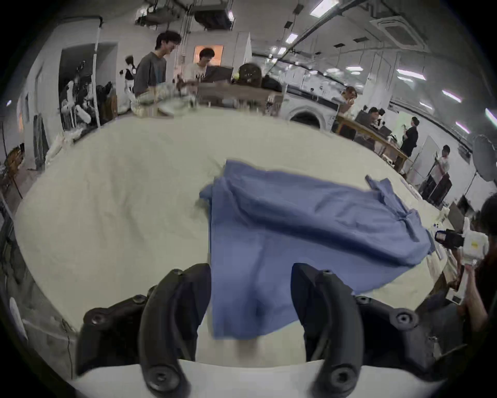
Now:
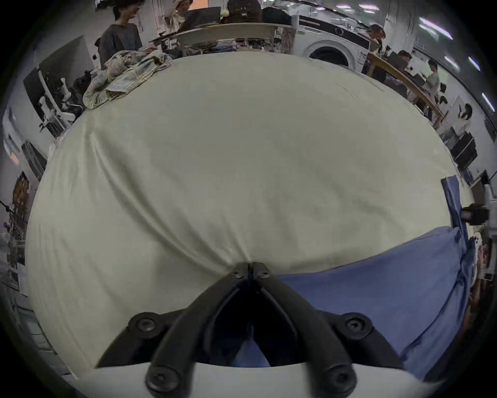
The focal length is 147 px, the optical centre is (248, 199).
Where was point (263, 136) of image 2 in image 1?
[254, 148]
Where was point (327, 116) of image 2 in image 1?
[282, 147]
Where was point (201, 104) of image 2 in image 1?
[228, 135]
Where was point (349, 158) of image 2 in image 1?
[288, 158]
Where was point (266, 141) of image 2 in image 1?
[255, 149]
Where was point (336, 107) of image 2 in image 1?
[289, 145]
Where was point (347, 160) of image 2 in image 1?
[286, 158]
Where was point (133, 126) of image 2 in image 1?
[193, 134]
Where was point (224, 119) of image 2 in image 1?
[239, 142]
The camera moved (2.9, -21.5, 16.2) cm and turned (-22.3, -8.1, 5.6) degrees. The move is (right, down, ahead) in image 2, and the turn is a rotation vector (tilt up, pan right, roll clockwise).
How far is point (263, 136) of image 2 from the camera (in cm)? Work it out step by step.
Match in image 1: (254, 148)
Lens distortion: small
Without the rotation = (254, 148) rotated by (22.3, 8.1, -5.6) degrees = (270, 66)
Shift in y = 66 - 136 = -70 px
Pixels from centre = 66 - 199 = -133 px
Depth = (focal length × move down - pixels from centre × move ahead) / shift = (147 × (-21.5) - (-133) × 16.2) / (-70) = (-3160.5 - (-2154.6)) / (-70) = -1005.9 / (-70) = 14.4 cm
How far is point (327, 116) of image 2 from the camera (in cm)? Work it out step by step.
Match in image 1: (282, 147)
Lens distortion: too large to triangulate
Depth by eye ≈ 16.4 cm
